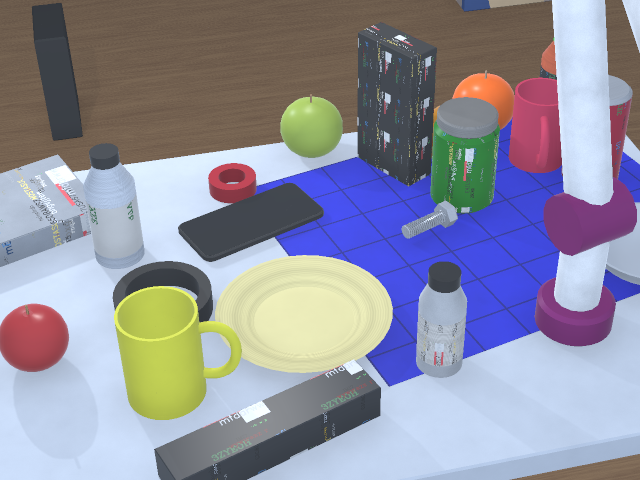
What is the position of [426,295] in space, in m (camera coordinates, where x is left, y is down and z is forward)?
(-0.098, 0.051, 1.031)

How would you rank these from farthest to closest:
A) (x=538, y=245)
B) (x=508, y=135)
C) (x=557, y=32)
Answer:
(x=508, y=135)
(x=538, y=245)
(x=557, y=32)

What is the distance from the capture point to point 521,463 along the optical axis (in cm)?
99.9

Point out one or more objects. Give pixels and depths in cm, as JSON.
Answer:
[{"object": "mug", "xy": [169, 361], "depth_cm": 99.5}, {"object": "box", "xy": [396, 102], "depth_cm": 127.5}]

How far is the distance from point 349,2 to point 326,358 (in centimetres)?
244.8

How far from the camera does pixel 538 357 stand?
1093mm

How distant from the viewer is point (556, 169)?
53.09 inches

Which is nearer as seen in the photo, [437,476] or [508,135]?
[437,476]

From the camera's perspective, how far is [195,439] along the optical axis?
96.7 centimetres

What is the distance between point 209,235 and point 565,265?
397 mm

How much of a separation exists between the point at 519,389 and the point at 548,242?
23.3cm

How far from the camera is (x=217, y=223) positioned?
4.138 ft

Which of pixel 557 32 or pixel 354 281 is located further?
pixel 354 281

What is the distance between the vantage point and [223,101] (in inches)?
115.55

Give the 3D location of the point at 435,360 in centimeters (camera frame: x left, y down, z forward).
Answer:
(-10.9, 11.4, 106.0)

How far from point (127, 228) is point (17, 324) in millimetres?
179

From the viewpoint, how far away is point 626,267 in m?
1.193

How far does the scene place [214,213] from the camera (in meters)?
1.276
